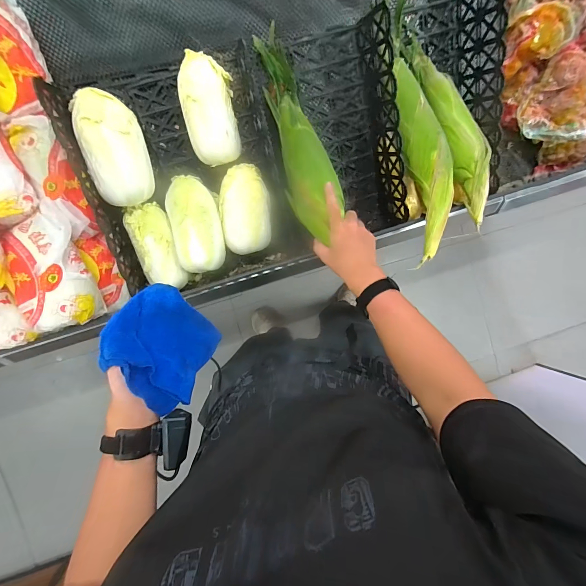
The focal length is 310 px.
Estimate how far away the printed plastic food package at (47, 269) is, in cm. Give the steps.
Endpoints: (32, 214), (82, 324)
Actual size ≈ 20.3 cm
Apparent size = √((82 - 32)² + (324 - 214)²) = 121 px
Depth = focal length · actual size / apparent size = 310 · 20.3 / 121 = 52.0 cm
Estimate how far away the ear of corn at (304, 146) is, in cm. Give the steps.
Endpoints: (256, 36), (325, 245)
Actual size ≈ 40.3 cm
Apparent size = √((325 - 256)² + (245 - 36)²) = 220 px
Depth = focal length · actual size / apparent size = 310 · 40.3 / 220 = 56.8 cm
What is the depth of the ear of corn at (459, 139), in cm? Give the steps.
Endpoints: (414, 36), (479, 229)
Actual size ≈ 38.8 cm
Apparent size = √((479 - 414)² + (229 - 36)²) = 204 px
Depth = focal length · actual size / apparent size = 310 · 38.8 / 204 = 59.0 cm
